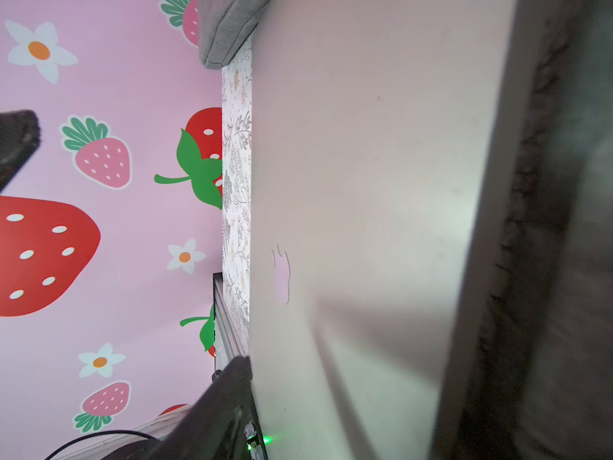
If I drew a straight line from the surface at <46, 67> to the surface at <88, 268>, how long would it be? Straight line: 26.0 centimetres.
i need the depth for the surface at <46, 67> Roughly 35.0 centimetres from the viewpoint.
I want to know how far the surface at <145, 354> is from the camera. About 50.2 centimetres from the camera.
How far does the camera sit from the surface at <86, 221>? About 41.0 centimetres.
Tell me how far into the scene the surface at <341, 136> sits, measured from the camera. Maybe 9.2 centimetres.
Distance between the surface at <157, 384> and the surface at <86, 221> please Just about 31.9 centimetres.
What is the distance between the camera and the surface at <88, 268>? It's 42.7 centimetres away.
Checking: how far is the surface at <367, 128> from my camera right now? Estimated at 7.7 centimetres.
